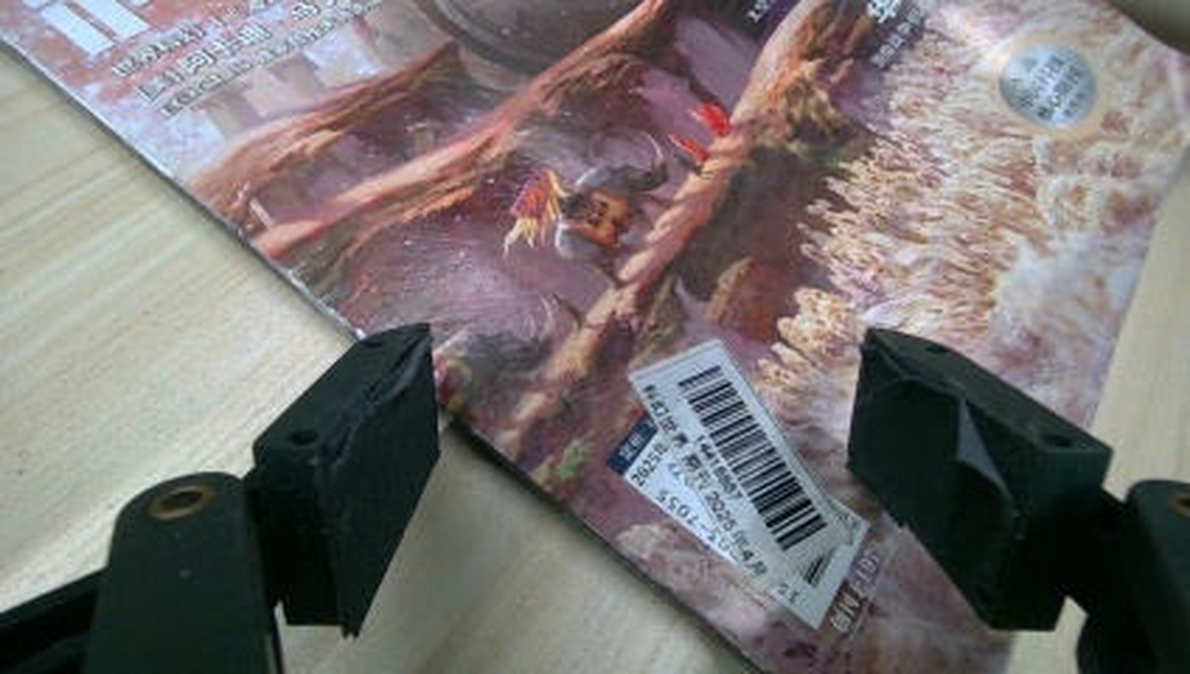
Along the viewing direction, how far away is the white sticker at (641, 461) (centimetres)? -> 10.0 cm
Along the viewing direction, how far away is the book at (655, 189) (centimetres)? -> 13.0 cm
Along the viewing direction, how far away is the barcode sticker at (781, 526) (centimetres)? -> 9.8 cm
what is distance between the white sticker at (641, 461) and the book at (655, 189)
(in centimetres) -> 6.1 cm
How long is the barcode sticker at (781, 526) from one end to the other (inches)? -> 1.6 in
